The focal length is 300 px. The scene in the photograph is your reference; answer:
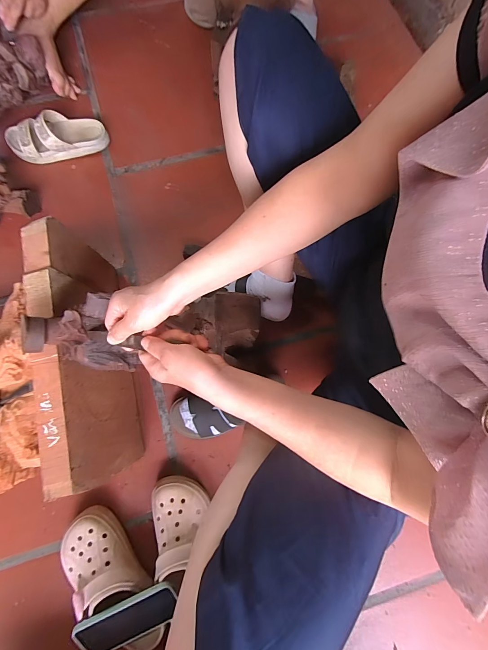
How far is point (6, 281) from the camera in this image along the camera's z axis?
0.668m

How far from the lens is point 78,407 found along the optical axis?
0.424 metres

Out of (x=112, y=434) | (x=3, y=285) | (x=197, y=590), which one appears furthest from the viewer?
(x=3, y=285)

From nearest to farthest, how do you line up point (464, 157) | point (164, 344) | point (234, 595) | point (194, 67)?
point (464, 157) → point (234, 595) → point (164, 344) → point (194, 67)

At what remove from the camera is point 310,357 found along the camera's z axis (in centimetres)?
64.7

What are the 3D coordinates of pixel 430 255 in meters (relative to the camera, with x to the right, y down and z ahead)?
(0.098, -0.036, 0.155)

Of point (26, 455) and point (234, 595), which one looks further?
point (26, 455)

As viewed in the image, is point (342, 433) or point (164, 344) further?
point (164, 344)

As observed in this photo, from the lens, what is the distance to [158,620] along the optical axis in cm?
49.7

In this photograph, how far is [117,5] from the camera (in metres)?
0.849

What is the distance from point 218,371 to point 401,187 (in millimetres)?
241

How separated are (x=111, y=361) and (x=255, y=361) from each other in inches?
12.11

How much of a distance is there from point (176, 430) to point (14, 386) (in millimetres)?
286

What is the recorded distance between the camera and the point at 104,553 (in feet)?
1.670

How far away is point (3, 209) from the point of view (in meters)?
0.639

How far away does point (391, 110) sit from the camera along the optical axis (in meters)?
0.220

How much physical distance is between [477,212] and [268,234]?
203 millimetres

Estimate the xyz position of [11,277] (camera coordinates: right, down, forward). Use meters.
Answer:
(-0.525, -0.108, 0.668)

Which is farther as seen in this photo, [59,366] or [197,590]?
[59,366]

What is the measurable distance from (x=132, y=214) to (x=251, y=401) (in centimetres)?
58.9

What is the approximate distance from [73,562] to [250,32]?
31.34 inches

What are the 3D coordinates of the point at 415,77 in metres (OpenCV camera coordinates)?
(0.119, -0.172, 0.205)

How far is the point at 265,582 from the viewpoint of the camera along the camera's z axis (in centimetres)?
24.0
